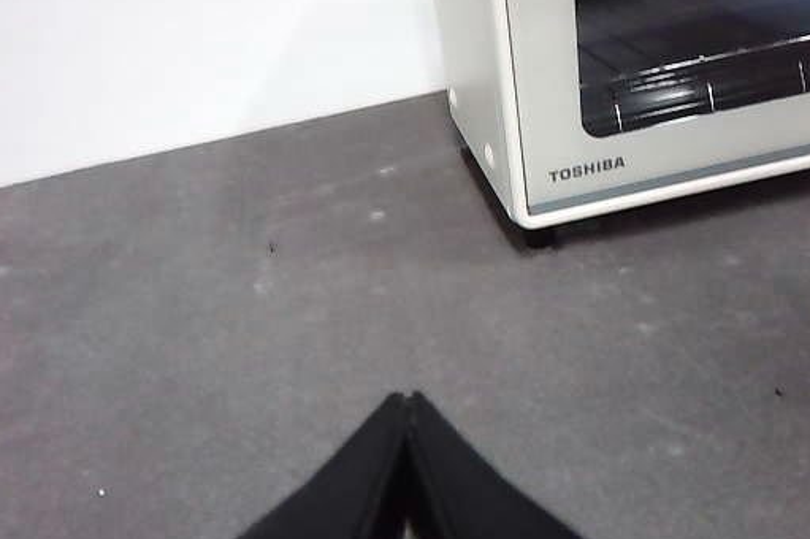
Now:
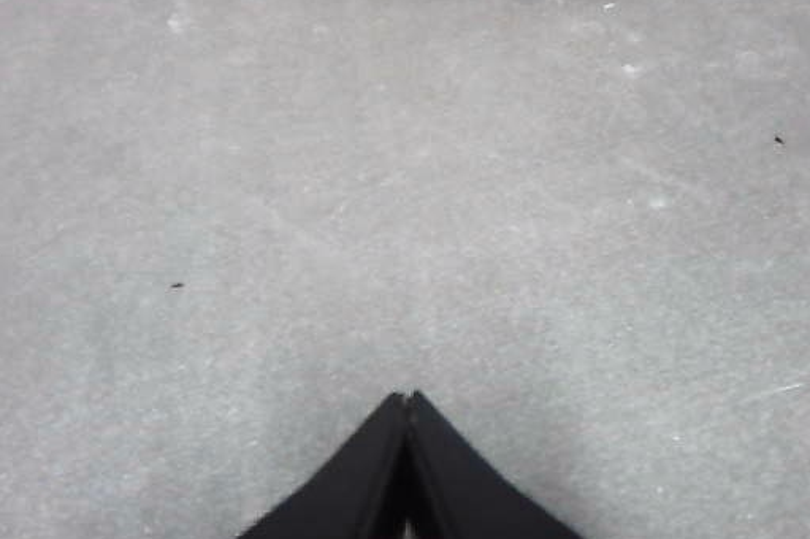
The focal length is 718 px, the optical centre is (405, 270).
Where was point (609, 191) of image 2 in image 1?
[632, 438]
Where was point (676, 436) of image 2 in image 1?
out of view
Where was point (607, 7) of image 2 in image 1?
[622, 271]
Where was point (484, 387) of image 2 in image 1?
out of view
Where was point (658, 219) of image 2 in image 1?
[677, 466]
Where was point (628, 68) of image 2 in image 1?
[643, 326]
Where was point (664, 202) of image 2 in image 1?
[681, 449]
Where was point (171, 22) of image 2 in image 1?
[257, 286]
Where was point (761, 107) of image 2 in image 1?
[761, 362]
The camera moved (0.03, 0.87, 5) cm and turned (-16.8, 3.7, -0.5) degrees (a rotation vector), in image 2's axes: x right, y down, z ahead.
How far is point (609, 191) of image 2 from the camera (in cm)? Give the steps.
Same point in image 1: (632, 438)
Lens distortion: small
With the camera's turn undone = (632, 438) rotated by (16.8, -3.7, 0.5) degrees = (576, 225)
Disparity in y = 225 − 191 = 34 px
Pixels from centre = 225 − 270 = -45 px
Depth = (focal length × move down − pixels from centre × move ahead) ÷ disparity = (718 × 0.87 − (-45) × 5) ÷ 34 = (624.66 − (-225)) ÷ 34 = 849.66 ÷ 34 = 25.0 cm
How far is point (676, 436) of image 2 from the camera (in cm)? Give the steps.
Same point in image 1: out of view, so can't triangulate
Estimated depth ≈ 18.5 cm
